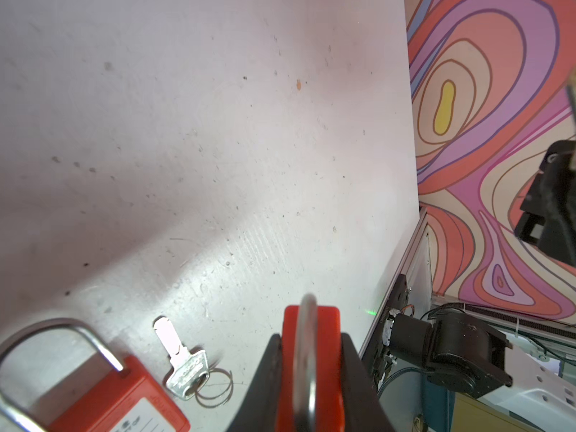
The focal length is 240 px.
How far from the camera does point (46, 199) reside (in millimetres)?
102

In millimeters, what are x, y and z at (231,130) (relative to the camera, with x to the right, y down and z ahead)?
(-35, -51, 159)

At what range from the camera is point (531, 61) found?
345 mm

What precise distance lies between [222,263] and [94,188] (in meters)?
0.077

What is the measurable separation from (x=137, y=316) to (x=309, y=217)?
14.4 centimetres

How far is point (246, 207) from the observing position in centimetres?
17.2

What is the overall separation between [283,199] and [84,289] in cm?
12.8

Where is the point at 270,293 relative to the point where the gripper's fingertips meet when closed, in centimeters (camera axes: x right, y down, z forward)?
(-2.0, 0.9, 10.1)

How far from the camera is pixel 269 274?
19.4cm

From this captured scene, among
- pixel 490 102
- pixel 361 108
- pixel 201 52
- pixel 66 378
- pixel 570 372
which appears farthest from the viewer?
pixel 570 372

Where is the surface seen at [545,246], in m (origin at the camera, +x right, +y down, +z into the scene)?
(0.151, 0.017, 0.129)

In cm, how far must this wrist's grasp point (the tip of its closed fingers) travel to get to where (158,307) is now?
8.6

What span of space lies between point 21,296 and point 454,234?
0.682 meters

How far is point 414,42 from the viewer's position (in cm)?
43.0

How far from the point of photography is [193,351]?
0.152m

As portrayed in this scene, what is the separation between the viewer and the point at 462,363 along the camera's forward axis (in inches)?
11.12

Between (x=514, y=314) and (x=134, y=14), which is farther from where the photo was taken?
(x=514, y=314)

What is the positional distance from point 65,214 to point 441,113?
1.847ft

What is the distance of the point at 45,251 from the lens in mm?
103

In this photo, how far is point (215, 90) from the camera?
14.9cm

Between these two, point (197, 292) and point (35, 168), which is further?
point (197, 292)

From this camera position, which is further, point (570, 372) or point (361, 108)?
point (570, 372)

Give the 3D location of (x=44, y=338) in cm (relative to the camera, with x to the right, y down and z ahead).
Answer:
(-9.6, 4.5, 10.5)

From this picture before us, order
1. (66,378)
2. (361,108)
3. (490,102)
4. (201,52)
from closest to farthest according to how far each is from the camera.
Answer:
(66,378) < (201,52) < (361,108) < (490,102)

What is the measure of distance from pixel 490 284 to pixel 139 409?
28.72 inches

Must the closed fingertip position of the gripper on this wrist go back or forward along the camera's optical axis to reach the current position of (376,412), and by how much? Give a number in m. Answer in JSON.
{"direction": "back", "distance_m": 0.037}

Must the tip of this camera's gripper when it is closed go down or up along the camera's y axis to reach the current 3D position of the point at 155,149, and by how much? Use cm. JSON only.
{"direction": "up", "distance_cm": 8.1}
